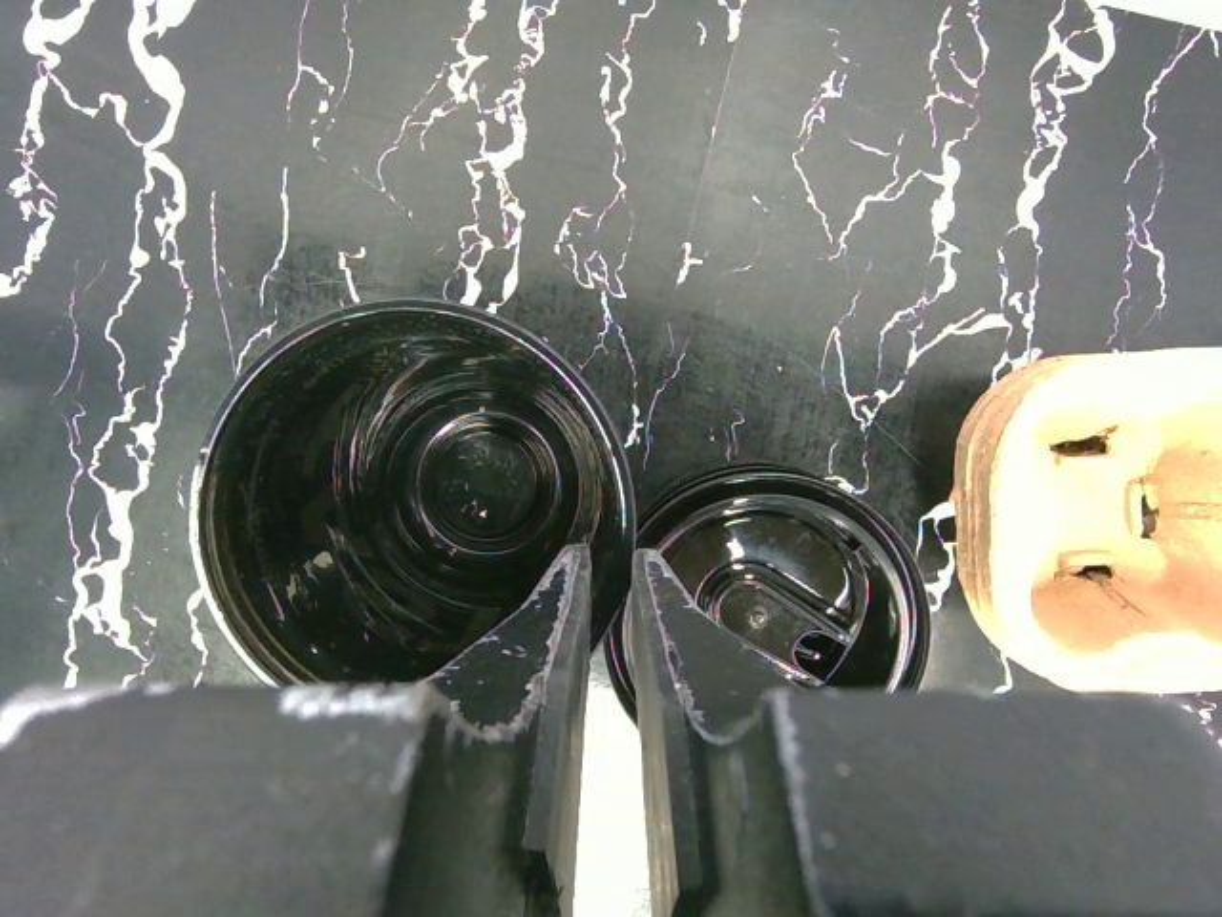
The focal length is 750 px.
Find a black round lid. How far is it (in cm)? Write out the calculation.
Position in the image: (778, 553)
Edge pixels: (685, 482), (923, 665)
Span in pixels = √((923 - 685)² + (665 - 482)²) = 300 px
Physical span ≈ 8.4 cm
Distance from the camera = focal length × physical span / span in pixels = 750 × 8.4 / 300 = 21.0 cm
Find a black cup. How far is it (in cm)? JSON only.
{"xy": [401, 467], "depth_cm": 21.5}
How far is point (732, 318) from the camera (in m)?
0.29
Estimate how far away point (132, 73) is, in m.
0.29
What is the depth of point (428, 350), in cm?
17.2
